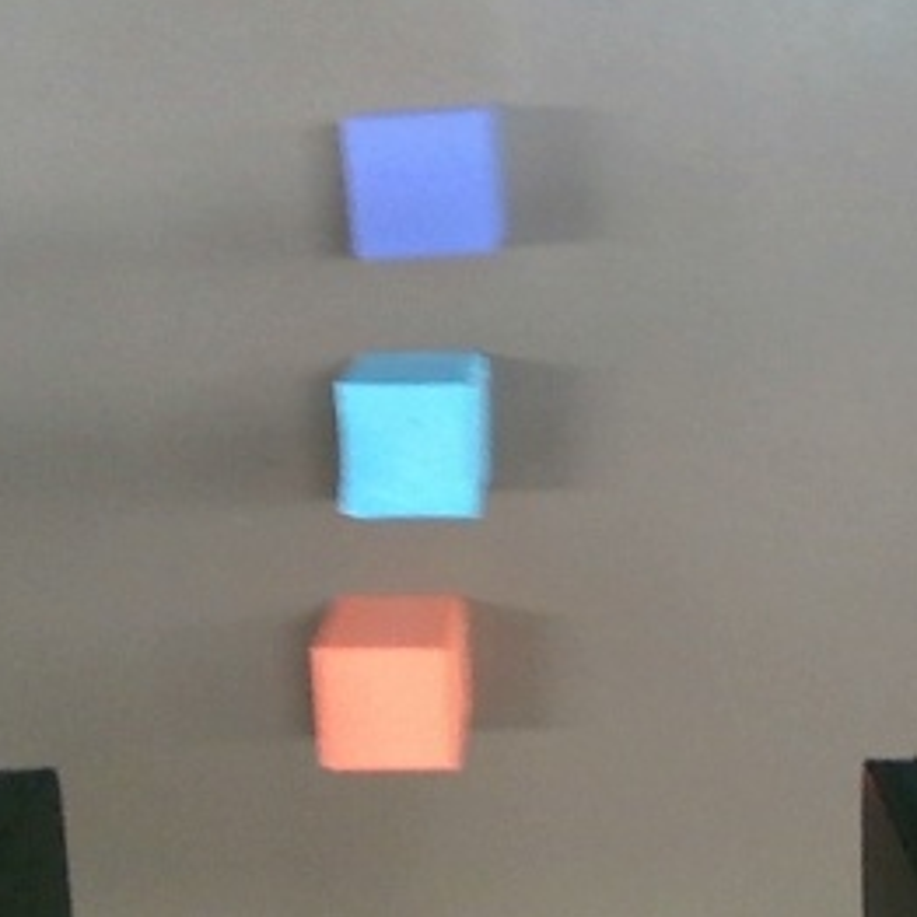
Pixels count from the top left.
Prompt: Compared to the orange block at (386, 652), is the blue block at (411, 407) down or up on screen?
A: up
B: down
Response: A

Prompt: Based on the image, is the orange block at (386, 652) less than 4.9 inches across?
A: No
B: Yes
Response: B

